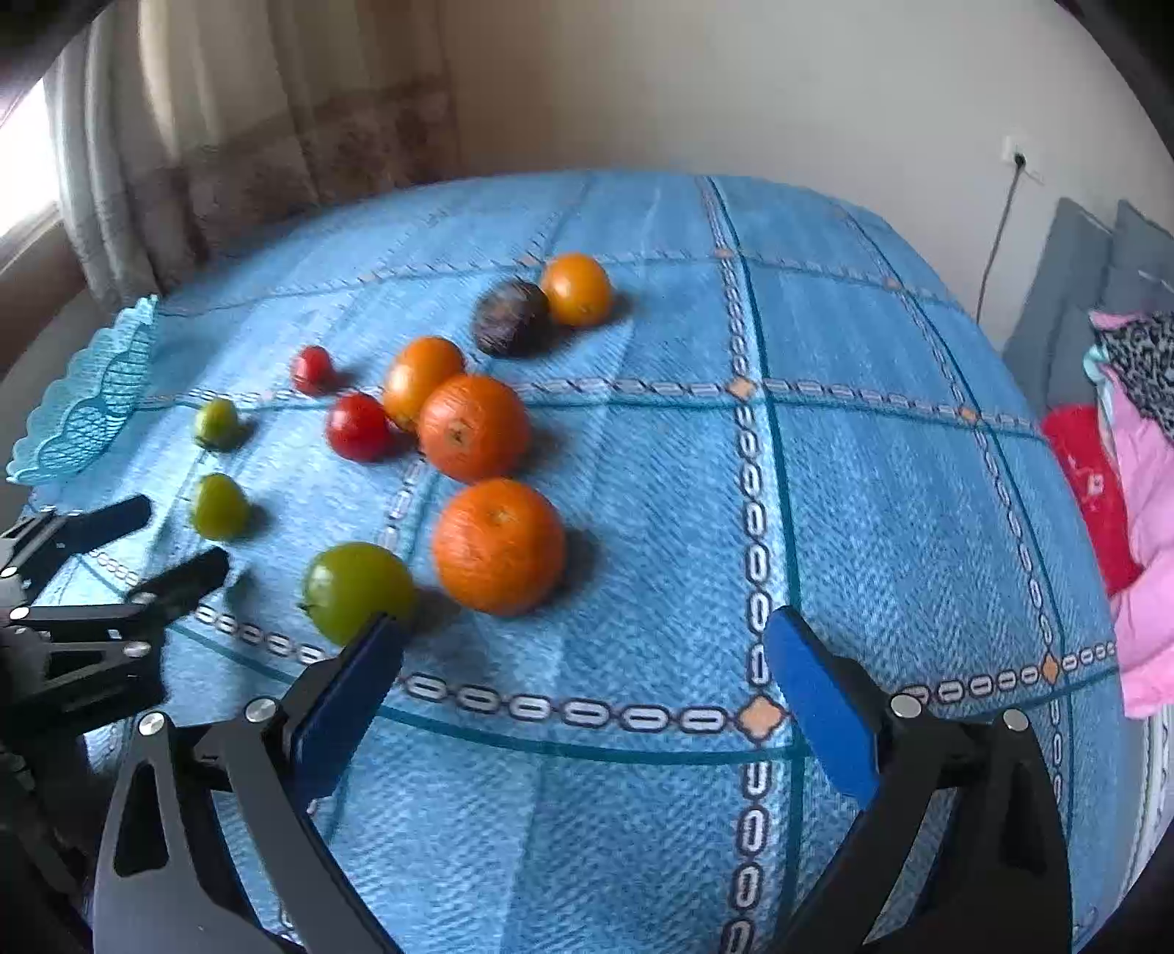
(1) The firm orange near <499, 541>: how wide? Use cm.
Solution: It's about 3.8 cm across.
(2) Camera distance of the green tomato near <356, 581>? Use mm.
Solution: Its depth is about 113 mm.
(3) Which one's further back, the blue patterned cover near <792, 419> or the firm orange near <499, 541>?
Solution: Farther: the blue patterned cover
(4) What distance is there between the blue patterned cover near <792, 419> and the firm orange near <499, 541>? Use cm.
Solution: 12.2 cm
